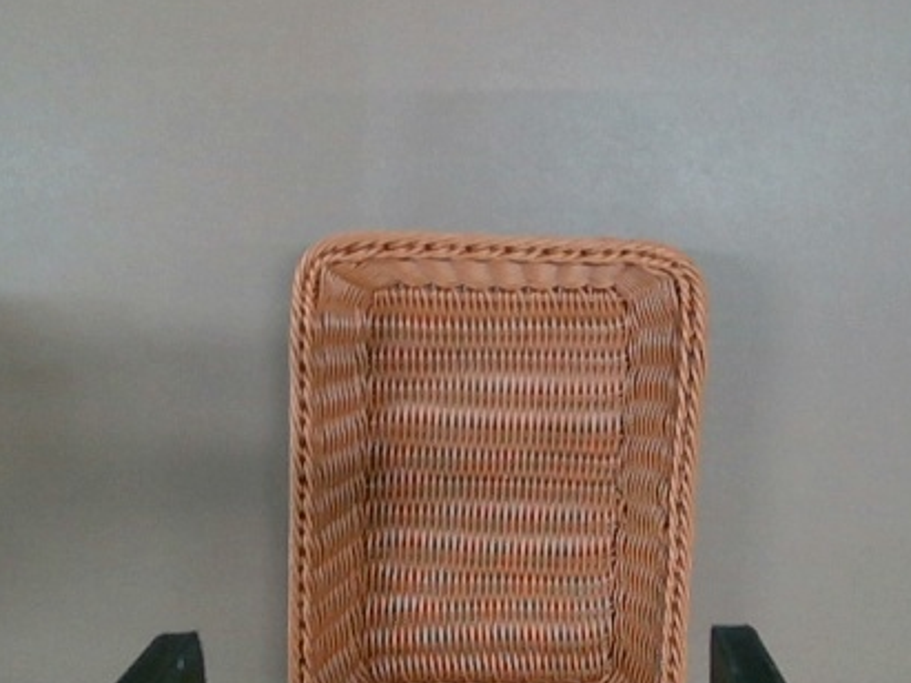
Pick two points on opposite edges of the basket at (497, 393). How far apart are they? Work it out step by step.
Physical size ≈ 24.1 cm
Edges: (293, 503), (690, 513)
Size in the image = √((690 − 293)² + (513 − 503)²) = 397 px
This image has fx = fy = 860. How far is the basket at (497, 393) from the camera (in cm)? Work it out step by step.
Distance = focal length × physical size / size in the image = 860 × 24.1 / 397 = 52.2 cm
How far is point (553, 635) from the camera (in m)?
0.583
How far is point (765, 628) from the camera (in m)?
0.583
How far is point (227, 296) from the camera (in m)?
0.566
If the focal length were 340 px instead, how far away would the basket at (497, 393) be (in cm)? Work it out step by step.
Distance = focal length × physical size / size in the image = 340 × 24.1 / 397 = 20.6 cm
